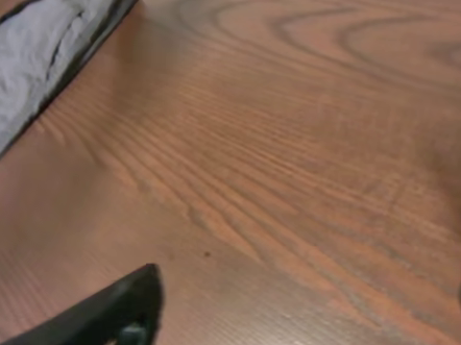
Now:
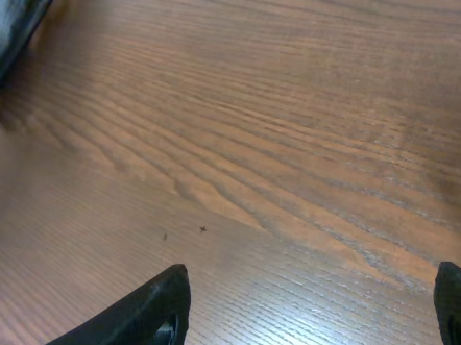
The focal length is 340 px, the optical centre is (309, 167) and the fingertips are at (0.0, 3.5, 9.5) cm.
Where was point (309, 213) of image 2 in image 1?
[304, 251]
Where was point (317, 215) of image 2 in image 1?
[311, 254]
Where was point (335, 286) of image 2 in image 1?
[318, 322]
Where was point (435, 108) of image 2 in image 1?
[428, 171]
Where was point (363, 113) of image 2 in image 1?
[363, 166]
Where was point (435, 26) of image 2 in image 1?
[436, 98]
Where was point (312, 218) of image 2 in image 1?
[306, 256]
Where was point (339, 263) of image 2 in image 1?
[325, 301]
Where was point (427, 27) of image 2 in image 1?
[429, 98]
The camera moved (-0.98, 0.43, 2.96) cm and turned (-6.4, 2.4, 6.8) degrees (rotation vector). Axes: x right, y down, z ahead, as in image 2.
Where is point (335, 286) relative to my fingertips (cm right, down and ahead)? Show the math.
Match in image 1: (318, 322)
Lens distortion: small
With the camera's turn undone = (318, 322) rotated by (6.4, -2.4, -6.8) degrees = (319, 277)
Shift in x = 319 − 335 = -16 px
Pixels from centre = 319 − 309 = 10 px
Depth = (focal length × move right − pixels from centre × move ahead) / shift = (340 × (-0.98) − 10 × 2.96) / (-16) = (-333.2 − 29.6) / (-16) = -362.8 / (-16) = 22.7 cm
Right of the camera = (x − centre x) × depth / focal length = (335 − 309) × 22.7 / 340 = 1.7 cm
Down from the camera = (y − centre y) × depth / focal length = (286 − 167) × 22.7 / 340 = 7.9 cm
From the fingertips = (right, down, depth) − fingertips = (1.7, 7.9, 22.7) − (0.0, 3.5, 9.5) = (1.7, 4.4, 13.2) cm
Between the fingers? no
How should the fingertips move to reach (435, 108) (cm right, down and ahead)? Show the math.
Match in image 1: (428, 171)
Lens distortion: small
With the camera's turn undone = (428, 171) rotated by (6.4, -2.4, -6.8) degrees = (410, 120)
Shift in x = 410 − 435 = -25 px
Pixels from centre = 410 − 309 = 101 px
Depth = (focal length × move right − pixels from centre × move ahead) / shift = (340 × (-0.98) − 101 × 2.96) / (-25) = (-333.2 − 298.96) / (-25) = -632.16 / (-25) = 25.3 cm
Right of the camera = (x − centre x) × depth / focal length = (435 − 309) × 25.3 / 340 = 9.4 cm
Down from the camera = (y − centre y) × depth / focal length = (108 − 167) × 25.3 / 340 = -4.4 cm
From the fingertips = (right, down, depth) − fingertips = (9.4, -4.4, 25.3) − (0.0, 3.5, 9.5) = (9.4, -7.9, 15.8) cm
Between the fingers? no
